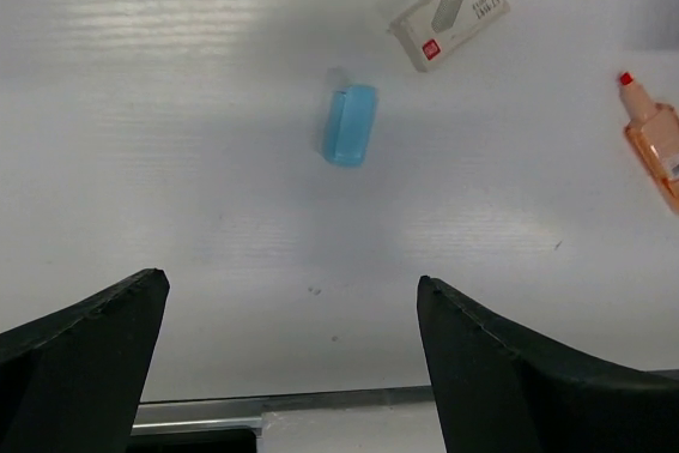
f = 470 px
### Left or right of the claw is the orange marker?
Right.

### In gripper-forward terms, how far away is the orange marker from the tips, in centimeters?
13.7 centimeters.

